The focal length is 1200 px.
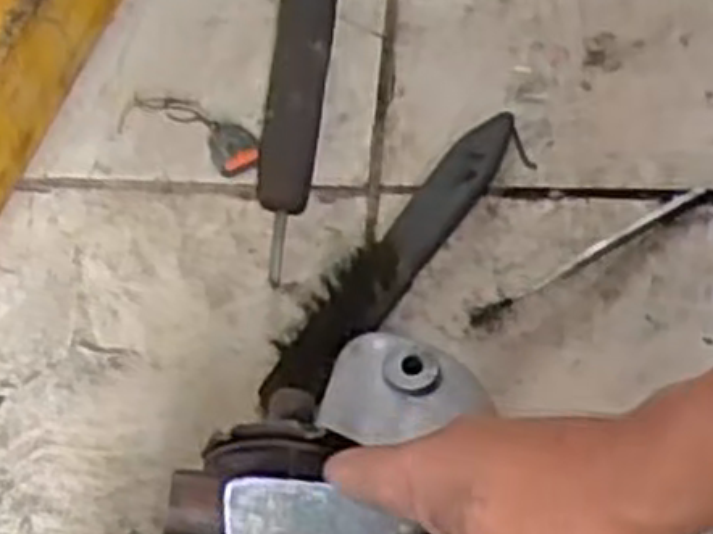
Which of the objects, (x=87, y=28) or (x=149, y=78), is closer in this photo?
(x=87, y=28)

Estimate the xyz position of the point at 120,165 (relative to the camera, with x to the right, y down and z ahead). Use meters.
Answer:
(-0.147, -0.063, 0.748)

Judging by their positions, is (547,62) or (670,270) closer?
(670,270)

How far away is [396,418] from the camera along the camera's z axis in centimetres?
57.6

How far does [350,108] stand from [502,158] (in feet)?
0.335

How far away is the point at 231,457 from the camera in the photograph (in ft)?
1.607

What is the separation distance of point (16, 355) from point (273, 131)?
0.652 ft

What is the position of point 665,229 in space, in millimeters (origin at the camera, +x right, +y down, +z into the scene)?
(180, -22, 698)

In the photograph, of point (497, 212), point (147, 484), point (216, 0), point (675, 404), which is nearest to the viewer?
point (675, 404)

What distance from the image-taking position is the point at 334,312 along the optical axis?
2.136ft

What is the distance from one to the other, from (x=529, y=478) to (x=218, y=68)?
466mm

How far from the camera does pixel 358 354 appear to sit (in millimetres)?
595

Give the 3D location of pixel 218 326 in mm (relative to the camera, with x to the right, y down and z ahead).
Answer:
(-79, 34, 692)

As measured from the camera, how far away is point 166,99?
2.487ft

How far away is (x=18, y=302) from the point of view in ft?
2.325

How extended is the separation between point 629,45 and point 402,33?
147 mm

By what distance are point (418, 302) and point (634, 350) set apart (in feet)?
0.407

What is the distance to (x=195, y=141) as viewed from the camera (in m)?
0.746

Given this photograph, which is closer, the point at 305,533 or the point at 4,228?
the point at 305,533

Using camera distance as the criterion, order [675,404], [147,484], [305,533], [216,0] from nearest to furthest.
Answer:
[675,404] < [305,533] < [147,484] < [216,0]

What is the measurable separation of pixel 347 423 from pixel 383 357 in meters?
0.037

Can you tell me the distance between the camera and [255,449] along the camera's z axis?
1.592ft

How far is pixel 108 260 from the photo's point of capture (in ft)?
2.357
